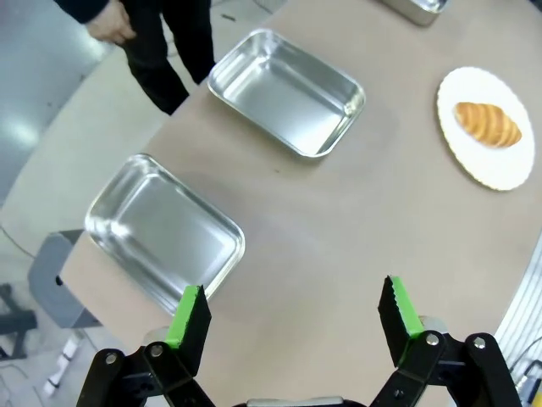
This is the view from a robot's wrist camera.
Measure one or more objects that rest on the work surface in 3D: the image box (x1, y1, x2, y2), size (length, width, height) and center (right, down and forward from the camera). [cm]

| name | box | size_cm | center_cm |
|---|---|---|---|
| silver metal tray | [208, 30, 365, 158] | [18.6, 12.0, 4.8] | [2.3, -15.0, 39.8] |

